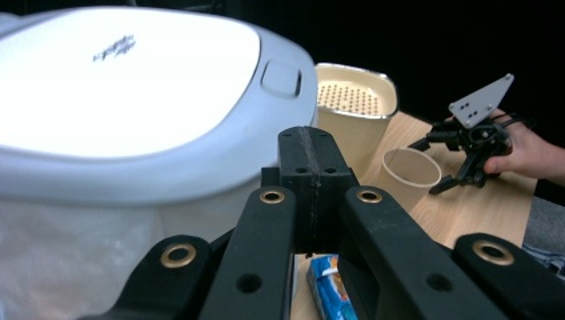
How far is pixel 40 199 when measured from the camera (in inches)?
4.00

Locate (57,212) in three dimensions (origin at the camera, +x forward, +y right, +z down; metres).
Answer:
(0.105, -0.082, 0.020)

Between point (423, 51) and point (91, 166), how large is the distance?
4.127ft

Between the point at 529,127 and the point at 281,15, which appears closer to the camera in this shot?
the point at 529,127

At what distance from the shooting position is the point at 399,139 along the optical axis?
55.3 cm

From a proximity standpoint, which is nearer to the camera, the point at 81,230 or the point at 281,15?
the point at 81,230

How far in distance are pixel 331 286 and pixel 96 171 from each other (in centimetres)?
26.1

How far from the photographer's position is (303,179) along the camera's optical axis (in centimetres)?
8.2

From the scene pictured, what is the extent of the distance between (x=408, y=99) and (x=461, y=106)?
2.891 feet

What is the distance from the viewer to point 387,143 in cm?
54.1

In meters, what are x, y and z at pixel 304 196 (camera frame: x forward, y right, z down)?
(0.084, 0.007, 0.011)

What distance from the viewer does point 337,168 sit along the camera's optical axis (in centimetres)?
8.6

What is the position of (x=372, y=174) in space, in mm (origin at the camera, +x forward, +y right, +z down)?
(480, 152, 24)

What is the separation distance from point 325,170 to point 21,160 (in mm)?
108

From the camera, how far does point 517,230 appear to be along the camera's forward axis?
16.44 inches

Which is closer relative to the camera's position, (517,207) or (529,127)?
(529,127)

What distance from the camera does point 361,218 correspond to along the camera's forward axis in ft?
0.225

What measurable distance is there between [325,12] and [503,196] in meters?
1.145

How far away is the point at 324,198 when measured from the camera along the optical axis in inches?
3.31

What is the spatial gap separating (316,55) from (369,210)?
149.6 cm

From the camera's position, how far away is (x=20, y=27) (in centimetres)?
17.0

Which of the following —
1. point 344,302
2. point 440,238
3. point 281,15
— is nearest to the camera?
point 344,302

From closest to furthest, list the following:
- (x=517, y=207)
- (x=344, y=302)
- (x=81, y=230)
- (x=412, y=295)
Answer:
1. (x=412, y=295)
2. (x=81, y=230)
3. (x=344, y=302)
4. (x=517, y=207)
